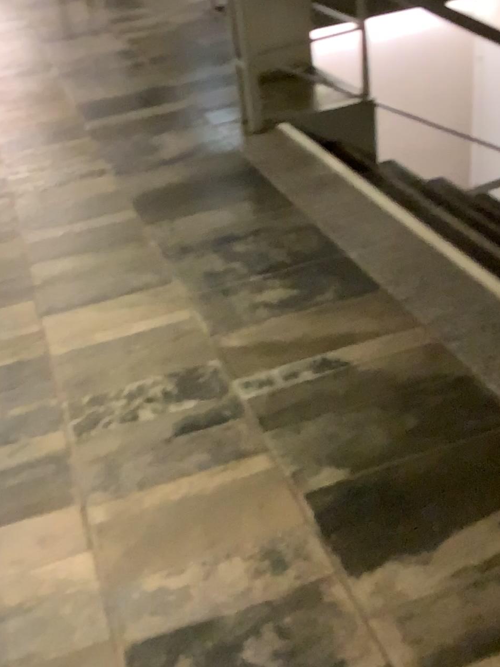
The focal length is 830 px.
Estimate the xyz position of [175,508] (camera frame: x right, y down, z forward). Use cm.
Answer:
(-17, 39, 190)

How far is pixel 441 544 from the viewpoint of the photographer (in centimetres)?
174

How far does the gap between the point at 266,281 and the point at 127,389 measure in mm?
665

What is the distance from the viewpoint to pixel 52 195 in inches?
139

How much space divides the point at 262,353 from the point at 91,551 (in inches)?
31.5

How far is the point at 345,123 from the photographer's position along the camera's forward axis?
4138mm

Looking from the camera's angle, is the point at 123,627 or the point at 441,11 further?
the point at 441,11

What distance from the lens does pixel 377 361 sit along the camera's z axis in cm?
229

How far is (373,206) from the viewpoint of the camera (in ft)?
10.2

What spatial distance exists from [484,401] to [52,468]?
1.08 meters

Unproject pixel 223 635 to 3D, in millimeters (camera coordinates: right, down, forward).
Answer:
(-53, 567, 1609)

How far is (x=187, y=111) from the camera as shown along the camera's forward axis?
14.1 feet

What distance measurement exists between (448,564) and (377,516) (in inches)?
7.2

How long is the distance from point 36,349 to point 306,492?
1028 mm

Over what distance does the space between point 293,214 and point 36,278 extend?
986 millimetres

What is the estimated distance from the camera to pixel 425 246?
279 cm

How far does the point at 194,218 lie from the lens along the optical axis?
319cm

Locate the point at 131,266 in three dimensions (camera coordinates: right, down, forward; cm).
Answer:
(-42, -24, 290)

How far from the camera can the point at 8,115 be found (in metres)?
4.56
